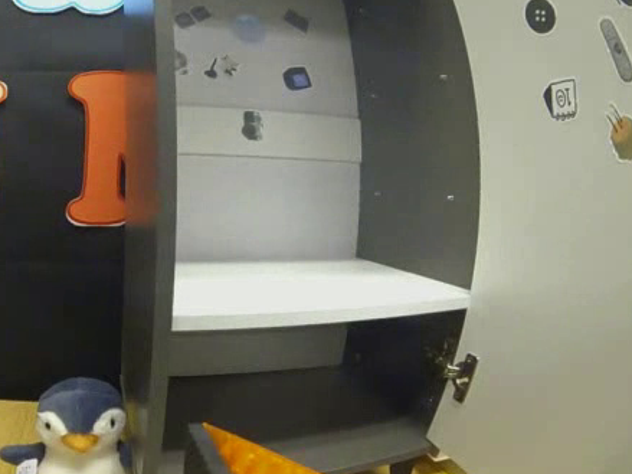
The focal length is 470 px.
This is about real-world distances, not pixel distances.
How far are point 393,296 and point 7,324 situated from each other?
0.669 metres

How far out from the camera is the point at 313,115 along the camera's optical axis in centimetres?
70.9

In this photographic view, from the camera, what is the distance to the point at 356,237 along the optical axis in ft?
2.500

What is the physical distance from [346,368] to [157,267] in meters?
0.481

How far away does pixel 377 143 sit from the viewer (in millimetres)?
703

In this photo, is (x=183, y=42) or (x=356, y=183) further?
(x=356, y=183)

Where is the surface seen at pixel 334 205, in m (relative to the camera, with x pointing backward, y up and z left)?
(-0.736, 0.054, -0.031)

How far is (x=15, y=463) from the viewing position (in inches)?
15.53

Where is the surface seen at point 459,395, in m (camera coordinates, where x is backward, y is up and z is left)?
(-0.479, -0.188, -0.184)

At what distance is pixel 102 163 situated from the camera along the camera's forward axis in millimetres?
724

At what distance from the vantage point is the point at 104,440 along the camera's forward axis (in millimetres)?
402

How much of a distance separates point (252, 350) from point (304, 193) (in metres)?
0.274

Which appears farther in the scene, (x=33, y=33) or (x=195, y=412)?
(x=33, y=33)

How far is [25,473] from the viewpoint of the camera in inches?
15.42

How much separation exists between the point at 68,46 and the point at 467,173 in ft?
2.315

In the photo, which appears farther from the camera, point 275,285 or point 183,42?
point 183,42

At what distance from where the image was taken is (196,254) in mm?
649
